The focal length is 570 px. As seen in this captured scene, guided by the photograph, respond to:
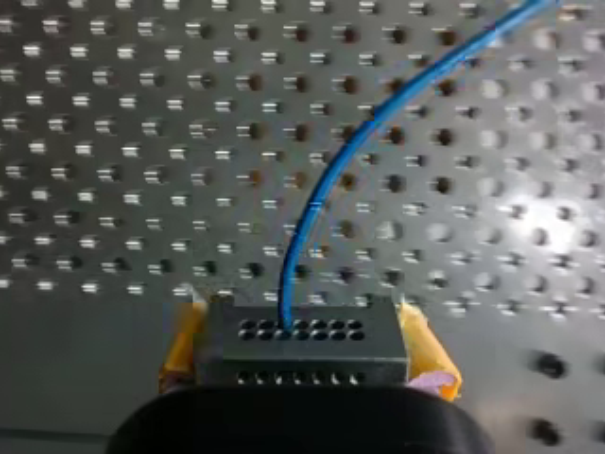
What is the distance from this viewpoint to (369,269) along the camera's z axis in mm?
244

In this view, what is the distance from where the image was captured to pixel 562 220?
0.24 m

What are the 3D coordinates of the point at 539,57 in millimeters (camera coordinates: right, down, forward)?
(96, -68, 235)

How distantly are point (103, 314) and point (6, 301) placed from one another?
4.4cm

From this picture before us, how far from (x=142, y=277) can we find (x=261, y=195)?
0.209ft

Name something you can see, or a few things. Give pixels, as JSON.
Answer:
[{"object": "small black rectangular plastic connector", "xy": [301, 356]}, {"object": "thin blue cable", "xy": [312, 203]}]

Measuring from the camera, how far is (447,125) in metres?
0.24

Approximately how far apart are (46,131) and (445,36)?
171mm

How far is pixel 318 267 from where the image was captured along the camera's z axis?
0.24 m

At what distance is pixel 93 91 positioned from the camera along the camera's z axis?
0.24 metres

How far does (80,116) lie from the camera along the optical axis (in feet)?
0.80

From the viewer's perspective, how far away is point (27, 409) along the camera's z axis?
256 mm

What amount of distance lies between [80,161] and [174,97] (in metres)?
0.05

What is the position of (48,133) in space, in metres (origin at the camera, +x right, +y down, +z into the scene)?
(-0.109, -0.040, 0.244)

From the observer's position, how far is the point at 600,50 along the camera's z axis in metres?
0.23
